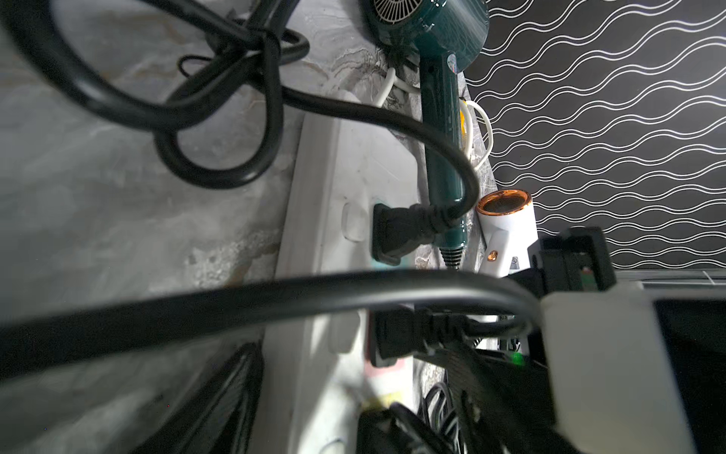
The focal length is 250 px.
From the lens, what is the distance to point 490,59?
0.486m

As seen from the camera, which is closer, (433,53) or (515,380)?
(515,380)

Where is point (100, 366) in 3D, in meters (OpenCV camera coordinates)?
(-0.068, 0.038, 0.067)

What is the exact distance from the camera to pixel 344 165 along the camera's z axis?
0.370 ft

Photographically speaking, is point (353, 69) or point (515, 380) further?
point (353, 69)

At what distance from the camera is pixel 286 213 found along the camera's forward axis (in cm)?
11.7

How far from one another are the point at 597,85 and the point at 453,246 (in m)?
0.475

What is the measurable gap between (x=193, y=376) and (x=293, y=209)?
6.4 cm

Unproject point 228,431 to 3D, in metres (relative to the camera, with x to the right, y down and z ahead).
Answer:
(-0.036, 0.057, 0.071)

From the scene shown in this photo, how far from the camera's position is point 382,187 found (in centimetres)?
13.3

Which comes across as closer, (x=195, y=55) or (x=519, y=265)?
(x=195, y=55)

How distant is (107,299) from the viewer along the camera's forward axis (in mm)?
69

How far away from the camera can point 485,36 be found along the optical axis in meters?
0.229

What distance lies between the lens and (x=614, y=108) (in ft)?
1.483

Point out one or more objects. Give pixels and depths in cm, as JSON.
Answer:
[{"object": "seated plug", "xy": [396, 231], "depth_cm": 11.9}]

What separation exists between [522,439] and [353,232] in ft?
0.259

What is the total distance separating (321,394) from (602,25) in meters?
0.603

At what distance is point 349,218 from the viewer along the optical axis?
0.366 feet
